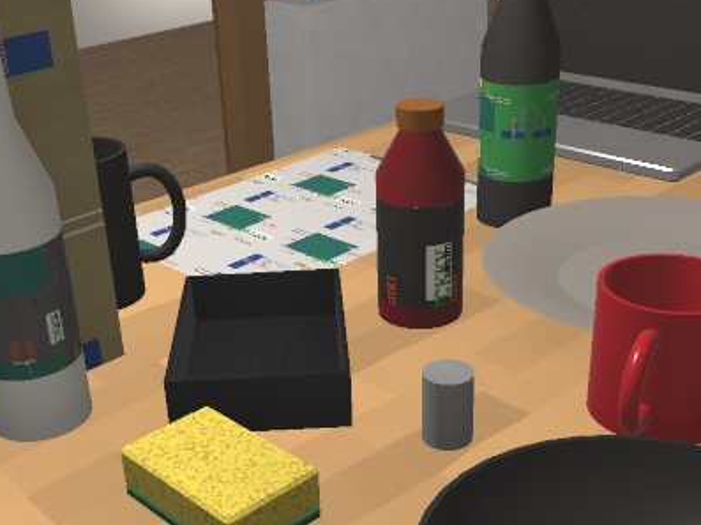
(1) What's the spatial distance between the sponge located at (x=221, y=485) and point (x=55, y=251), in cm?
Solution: 16.3 cm
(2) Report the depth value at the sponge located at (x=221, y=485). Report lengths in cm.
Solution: 48.5 cm
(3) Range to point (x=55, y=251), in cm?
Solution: 55.3 cm
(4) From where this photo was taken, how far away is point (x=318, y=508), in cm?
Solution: 50.5 cm
